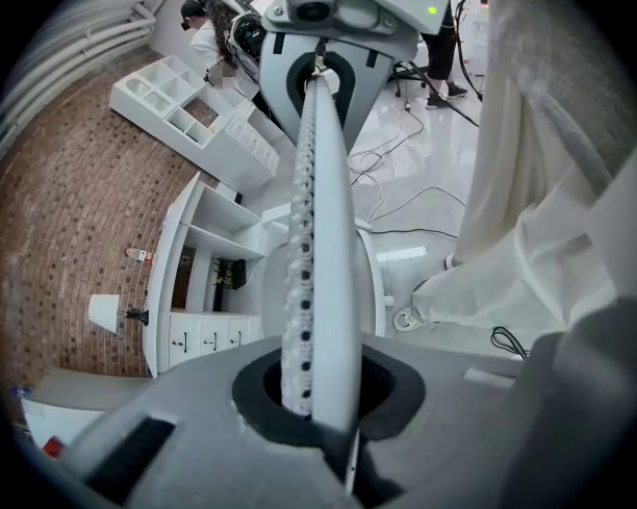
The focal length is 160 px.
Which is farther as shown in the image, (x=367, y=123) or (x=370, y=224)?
(x=367, y=123)

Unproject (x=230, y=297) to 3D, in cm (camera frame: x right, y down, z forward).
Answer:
(-87.4, 42.6, 143.1)

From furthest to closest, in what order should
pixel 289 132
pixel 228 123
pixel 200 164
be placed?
pixel 200 164 → pixel 228 123 → pixel 289 132

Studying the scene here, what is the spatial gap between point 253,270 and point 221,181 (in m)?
1.232

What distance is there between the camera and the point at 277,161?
67.50 inches

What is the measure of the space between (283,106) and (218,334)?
3.790ft

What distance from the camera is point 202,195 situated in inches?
37.83

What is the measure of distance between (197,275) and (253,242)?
564 millimetres

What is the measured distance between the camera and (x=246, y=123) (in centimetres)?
127.6

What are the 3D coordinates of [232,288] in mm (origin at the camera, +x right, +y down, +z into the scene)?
(-806, 324, 1365)

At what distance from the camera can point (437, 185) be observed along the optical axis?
78.1cm

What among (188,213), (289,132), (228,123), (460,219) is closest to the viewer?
(289,132)

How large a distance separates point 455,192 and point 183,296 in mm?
2230

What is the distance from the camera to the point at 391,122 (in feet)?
3.534

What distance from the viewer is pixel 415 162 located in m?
0.888

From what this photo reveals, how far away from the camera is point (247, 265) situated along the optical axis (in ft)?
4.679

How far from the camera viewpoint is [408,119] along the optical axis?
1005mm

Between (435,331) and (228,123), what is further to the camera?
(228,123)

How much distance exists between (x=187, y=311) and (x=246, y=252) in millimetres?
626

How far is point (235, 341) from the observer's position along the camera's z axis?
0.943m

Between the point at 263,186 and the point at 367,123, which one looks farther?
the point at 263,186

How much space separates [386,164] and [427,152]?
317mm

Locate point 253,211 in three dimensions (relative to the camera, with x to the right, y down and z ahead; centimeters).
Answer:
(-73.4, -47.9, 167.3)
